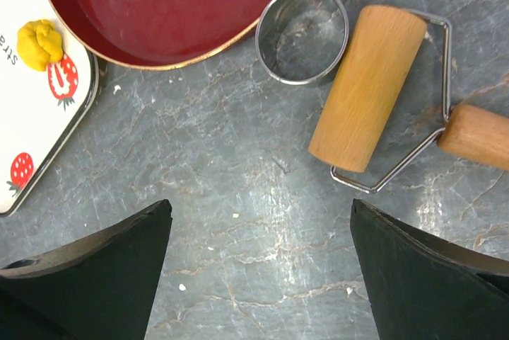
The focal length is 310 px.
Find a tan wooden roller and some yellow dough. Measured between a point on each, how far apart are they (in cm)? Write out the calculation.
Tan wooden roller: pixel (390, 30), depth: about 16.8 cm
Yellow dough: pixel (38, 38), depth: about 29.6 cm
Gap across the image: about 29.5 cm
Depth gap = 29.6 - 16.8 = 12.8 cm
Total distance = sqrt(gap across the image^2 + depth gap^2) = sqrt(29.5^2 + 12.8^2) = 32.2 cm
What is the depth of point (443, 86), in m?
0.192
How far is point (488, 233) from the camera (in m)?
0.194
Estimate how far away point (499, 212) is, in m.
0.191
